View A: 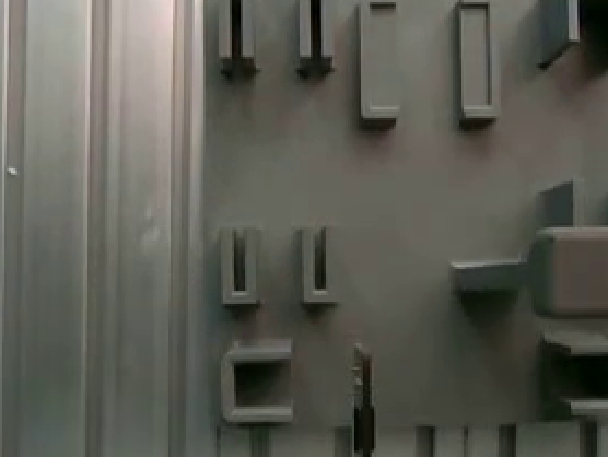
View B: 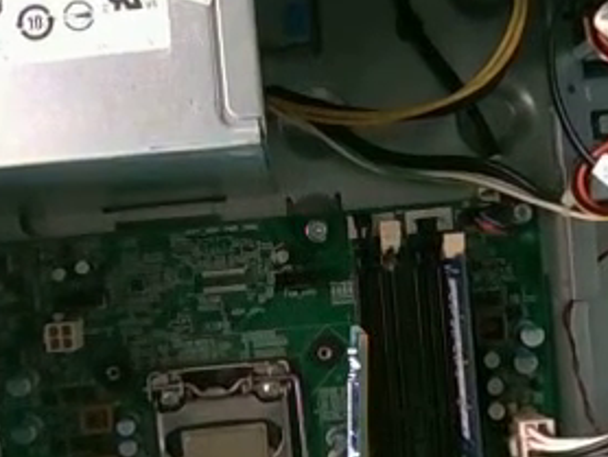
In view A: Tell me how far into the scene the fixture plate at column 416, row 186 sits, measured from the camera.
0.41 m
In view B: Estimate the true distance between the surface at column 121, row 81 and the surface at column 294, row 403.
0.17 m
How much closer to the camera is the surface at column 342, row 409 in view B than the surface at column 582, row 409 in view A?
0.06 m
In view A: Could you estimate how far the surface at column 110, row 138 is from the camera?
0.42 m
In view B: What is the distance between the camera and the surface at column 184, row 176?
0.22 m
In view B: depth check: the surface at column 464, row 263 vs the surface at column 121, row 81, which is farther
the surface at column 464, row 263
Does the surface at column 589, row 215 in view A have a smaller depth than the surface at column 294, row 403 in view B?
nope
